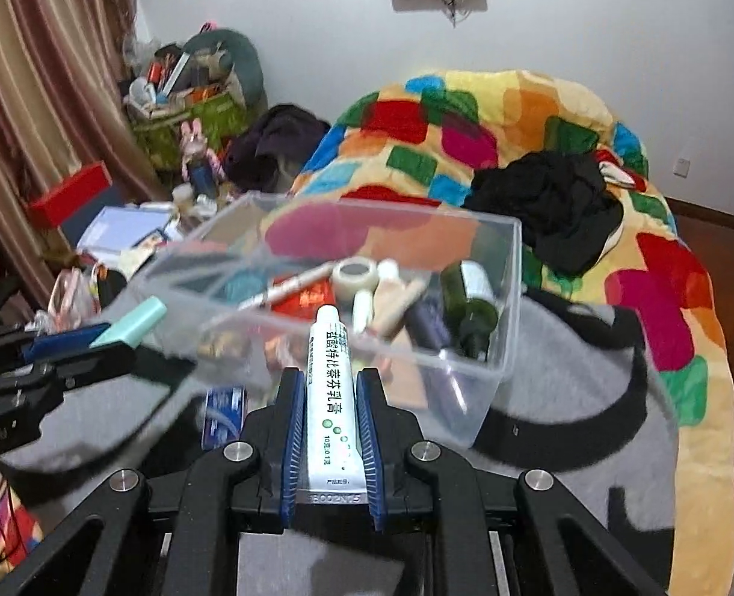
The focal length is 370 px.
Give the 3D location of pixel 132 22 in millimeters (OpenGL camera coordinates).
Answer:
(-1293, 1597, -1367)

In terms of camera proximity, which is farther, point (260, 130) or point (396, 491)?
point (260, 130)

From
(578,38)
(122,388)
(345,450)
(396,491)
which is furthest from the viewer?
(578,38)

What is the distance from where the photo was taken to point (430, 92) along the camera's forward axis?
791mm

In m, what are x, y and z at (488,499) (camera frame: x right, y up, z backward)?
(0.027, -0.042, -0.067)

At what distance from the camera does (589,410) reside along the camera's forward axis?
8.28 inches

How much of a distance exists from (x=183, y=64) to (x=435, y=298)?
1892 mm

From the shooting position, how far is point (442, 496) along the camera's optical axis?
0.063 m

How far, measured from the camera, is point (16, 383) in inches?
3.83

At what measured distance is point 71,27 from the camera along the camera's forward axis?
3.228ft

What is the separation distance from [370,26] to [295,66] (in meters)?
0.443

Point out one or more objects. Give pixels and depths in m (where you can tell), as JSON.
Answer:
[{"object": "white ointment tube", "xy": [330, 390], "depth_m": 0.110}, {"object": "clear plastic box", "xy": [505, 311]}, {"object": "dark green bottle", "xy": [474, 305], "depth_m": 0.246}]

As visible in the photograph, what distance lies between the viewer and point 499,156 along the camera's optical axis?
77.0cm

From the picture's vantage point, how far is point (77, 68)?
1.106 metres

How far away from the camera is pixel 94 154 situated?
1395 millimetres

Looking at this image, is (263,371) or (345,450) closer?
(345,450)

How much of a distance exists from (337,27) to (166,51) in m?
0.965

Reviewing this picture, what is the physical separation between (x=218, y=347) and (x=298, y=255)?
0.505ft
